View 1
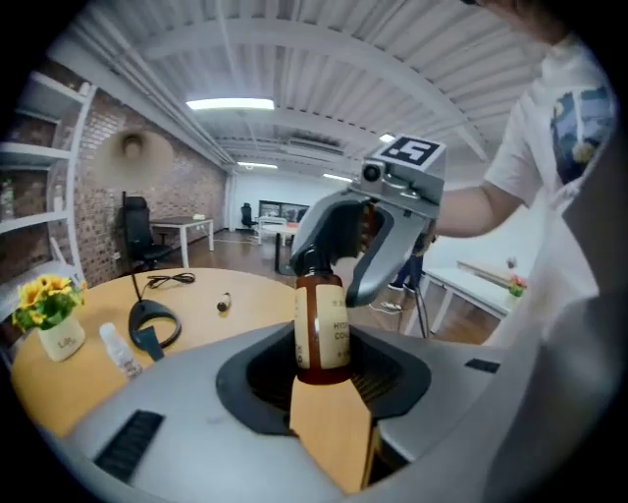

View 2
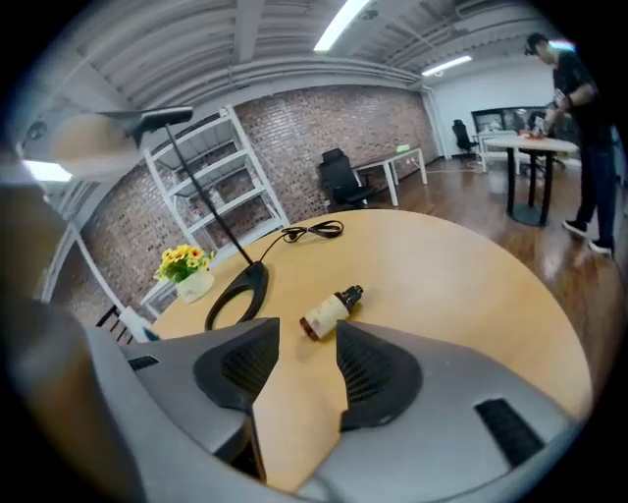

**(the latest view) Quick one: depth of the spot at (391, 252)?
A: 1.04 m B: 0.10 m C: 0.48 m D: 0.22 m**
D

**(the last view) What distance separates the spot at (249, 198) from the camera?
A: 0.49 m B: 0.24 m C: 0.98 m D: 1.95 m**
D

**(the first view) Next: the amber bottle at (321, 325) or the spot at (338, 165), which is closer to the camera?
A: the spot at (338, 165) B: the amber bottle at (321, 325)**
B

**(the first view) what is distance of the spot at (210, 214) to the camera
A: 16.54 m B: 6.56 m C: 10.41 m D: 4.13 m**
D

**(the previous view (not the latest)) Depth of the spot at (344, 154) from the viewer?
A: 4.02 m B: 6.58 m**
A

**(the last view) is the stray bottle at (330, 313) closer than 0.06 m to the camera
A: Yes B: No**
B

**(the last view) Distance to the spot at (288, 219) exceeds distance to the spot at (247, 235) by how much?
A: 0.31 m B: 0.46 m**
B

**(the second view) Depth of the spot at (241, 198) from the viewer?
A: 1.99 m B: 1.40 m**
B

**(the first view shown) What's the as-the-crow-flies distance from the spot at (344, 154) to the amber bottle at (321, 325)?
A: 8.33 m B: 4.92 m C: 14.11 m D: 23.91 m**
B

